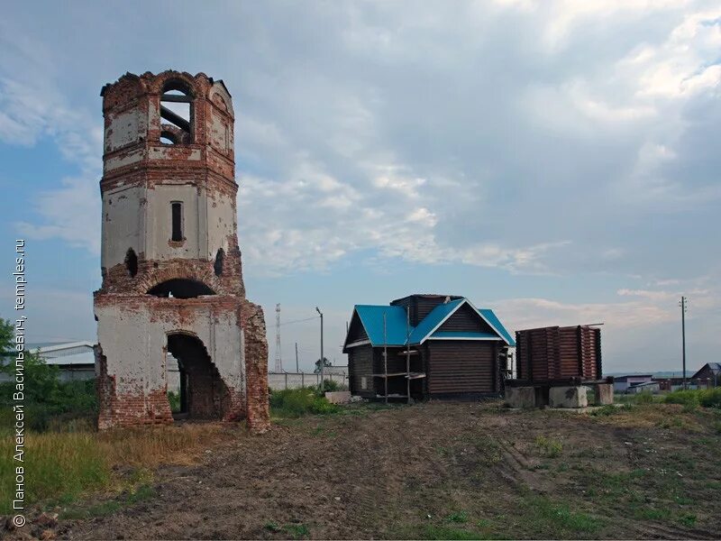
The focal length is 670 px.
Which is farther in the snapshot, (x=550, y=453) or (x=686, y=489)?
(x=550, y=453)

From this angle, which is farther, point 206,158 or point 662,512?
point 206,158

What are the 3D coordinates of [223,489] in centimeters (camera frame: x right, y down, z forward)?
(-223, 355, 1094)

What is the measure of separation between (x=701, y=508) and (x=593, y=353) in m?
14.5

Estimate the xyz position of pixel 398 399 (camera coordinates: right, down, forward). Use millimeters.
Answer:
(1769, 5973, 31125)

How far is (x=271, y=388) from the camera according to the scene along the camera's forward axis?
41781 millimetres

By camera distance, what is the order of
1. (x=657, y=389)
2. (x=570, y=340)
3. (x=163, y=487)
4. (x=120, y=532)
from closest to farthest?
1. (x=120, y=532)
2. (x=163, y=487)
3. (x=570, y=340)
4. (x=657, y=389)

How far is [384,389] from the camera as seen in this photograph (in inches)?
1256

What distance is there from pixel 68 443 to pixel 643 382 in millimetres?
58218

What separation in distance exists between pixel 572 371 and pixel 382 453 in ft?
34.4

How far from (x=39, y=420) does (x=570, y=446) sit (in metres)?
14.3

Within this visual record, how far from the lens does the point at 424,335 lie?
1186 inches

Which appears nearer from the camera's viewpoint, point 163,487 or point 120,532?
point 120,532

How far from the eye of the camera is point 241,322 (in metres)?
18.0

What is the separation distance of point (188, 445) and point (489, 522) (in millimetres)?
8722

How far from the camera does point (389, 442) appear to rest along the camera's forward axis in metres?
16.7

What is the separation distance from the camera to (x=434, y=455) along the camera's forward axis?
14.6 meters

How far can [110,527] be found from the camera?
831cm

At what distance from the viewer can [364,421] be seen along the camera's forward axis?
21.9 metres

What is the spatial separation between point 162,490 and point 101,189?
11774mm

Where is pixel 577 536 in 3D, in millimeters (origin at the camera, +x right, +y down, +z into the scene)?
(2598, 3192, 8078)

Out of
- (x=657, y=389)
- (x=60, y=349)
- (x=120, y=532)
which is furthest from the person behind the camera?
(x=657, y=389)

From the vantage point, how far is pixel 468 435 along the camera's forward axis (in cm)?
1752
